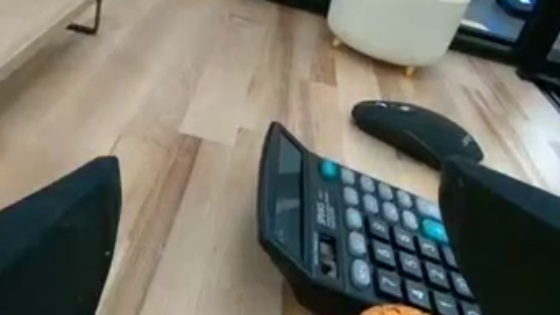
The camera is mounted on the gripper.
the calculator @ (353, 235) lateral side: Right.
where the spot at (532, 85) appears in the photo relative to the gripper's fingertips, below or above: Above.
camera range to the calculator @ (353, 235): 31.6 centimeters.
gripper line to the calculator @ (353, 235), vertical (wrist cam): Down by 13.2 centimeters.
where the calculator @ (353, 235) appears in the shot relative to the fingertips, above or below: Below.
